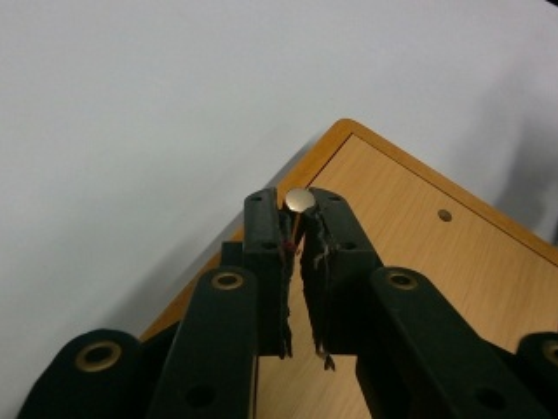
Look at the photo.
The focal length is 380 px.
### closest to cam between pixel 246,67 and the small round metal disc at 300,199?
The small round metal disc at 300,199

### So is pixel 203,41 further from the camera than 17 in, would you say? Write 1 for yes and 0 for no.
0

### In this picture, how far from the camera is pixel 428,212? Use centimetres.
15.3 cm

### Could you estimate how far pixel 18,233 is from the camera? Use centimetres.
12.9 cm

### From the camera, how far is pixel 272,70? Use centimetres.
21.1 cm

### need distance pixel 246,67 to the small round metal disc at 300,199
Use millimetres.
137 mm

